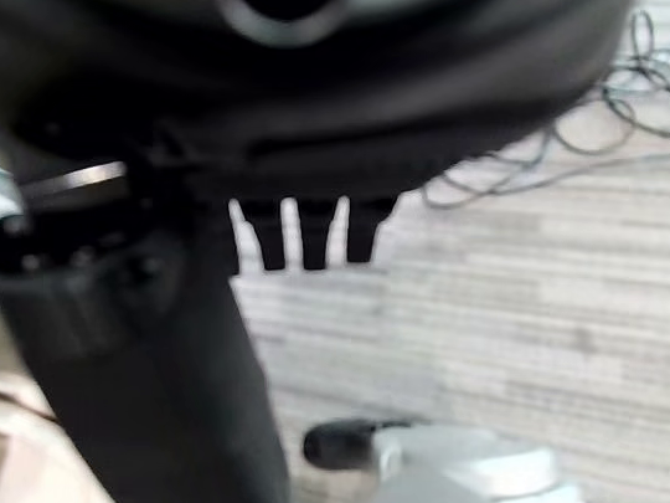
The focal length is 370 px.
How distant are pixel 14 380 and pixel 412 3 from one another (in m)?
0.352

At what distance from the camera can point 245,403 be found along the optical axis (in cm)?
6.9

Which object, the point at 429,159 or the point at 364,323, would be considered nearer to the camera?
the point at 429,159

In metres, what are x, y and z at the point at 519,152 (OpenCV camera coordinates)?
(0.278, -0.150, 0.599)

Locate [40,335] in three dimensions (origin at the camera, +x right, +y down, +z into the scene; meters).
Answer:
(-0.042, 0.012, 0.050)

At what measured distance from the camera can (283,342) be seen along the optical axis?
22.10 inches

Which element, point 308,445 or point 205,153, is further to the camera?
point 308,445

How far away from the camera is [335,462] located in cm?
49.9

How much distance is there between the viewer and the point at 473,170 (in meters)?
0.600

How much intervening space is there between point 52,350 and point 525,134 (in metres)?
0.082

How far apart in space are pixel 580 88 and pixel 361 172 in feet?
0.120

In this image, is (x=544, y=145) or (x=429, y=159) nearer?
(x=429, y=159)

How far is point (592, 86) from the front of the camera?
0.067 metres

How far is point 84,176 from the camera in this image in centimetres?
5.3

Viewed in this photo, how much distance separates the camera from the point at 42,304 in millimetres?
47

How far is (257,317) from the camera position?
22.84 inches

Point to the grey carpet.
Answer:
(510, 283)

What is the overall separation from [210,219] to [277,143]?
0.017 metres
